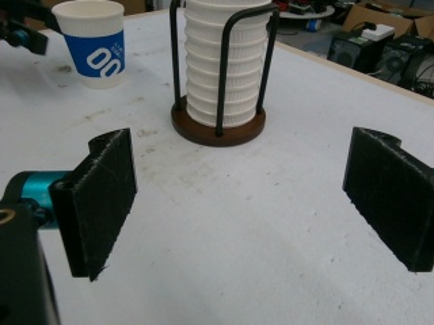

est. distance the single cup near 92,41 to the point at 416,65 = 71.1 in
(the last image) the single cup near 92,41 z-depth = 13.4 in
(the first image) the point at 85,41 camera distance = 13.4 in
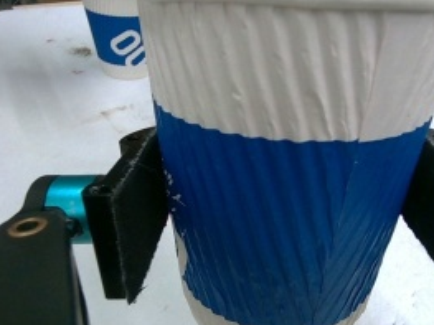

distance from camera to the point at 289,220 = 2.6 in
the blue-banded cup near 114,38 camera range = 14.4 in
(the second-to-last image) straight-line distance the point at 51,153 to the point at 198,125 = 5.8 in
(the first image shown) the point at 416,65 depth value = 62.9 in
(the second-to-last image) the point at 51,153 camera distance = 11.1 in
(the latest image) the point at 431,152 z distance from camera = 3.2 in
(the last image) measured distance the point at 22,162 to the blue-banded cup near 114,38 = 6.0 in
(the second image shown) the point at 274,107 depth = 2.2 in
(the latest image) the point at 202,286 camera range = 3.4 in
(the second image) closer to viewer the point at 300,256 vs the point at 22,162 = the point at 300,256
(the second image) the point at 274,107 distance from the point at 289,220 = 0.9 in
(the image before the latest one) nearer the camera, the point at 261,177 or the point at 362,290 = the point at 362,290
